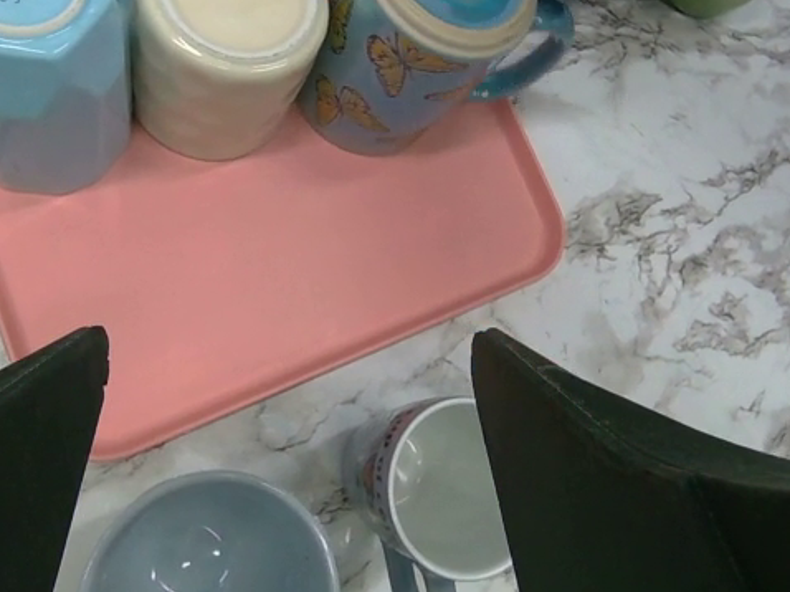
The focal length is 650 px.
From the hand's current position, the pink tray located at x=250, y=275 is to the left.
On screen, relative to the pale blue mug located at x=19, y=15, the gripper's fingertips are lower.
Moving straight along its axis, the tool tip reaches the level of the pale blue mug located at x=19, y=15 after 12.1 cm.
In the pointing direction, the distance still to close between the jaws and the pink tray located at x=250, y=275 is 12.8 cm.
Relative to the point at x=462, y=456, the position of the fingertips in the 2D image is higher.
